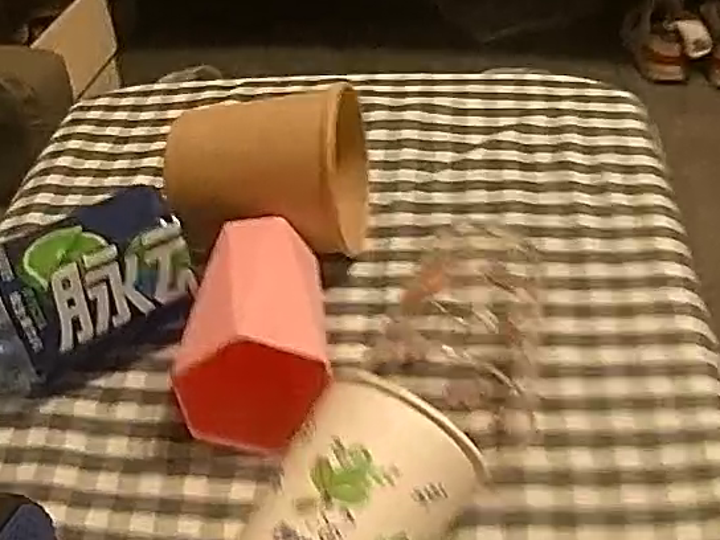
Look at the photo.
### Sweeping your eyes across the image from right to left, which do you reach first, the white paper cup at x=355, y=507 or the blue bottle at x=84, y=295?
the white paper cup

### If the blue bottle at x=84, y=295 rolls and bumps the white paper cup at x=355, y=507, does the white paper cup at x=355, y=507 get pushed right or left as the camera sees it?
right

